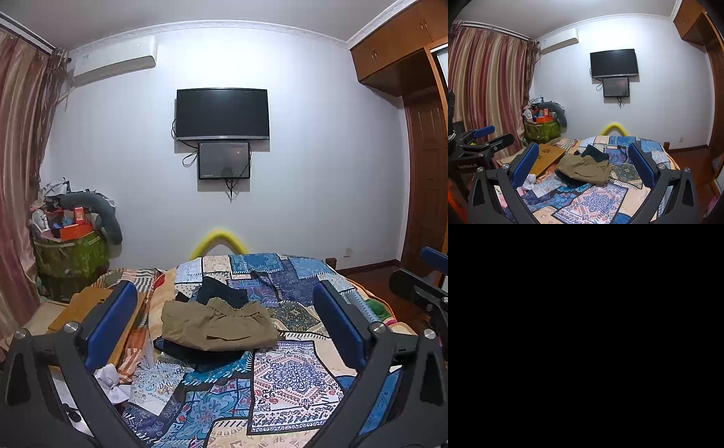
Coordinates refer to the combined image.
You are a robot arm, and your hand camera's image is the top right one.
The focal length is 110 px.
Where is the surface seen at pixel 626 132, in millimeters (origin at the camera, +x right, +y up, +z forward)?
(698, -285, 1598)

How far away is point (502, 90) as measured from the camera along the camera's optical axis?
142.3 cm

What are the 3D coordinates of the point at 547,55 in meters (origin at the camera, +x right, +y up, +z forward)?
(-0.767, 1.262, 1.959)

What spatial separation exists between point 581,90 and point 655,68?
4.260 ft

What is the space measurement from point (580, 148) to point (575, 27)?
7.070 feet

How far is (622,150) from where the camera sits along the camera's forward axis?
2.544ft

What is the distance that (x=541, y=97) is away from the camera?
2.055 meters

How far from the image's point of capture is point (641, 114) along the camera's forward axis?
1.469 meters

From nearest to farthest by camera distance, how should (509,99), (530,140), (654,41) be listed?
(654,41) → (509,99) → (530,140)

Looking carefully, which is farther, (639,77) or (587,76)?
(587,76)

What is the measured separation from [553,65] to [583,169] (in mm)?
2003

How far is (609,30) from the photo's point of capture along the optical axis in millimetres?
1401

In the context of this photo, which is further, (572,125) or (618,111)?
(572,125)

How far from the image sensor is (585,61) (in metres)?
1.673

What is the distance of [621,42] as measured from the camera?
4.523ft

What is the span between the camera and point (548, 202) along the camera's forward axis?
1.079 ft

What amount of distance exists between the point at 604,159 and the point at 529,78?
216.2cm
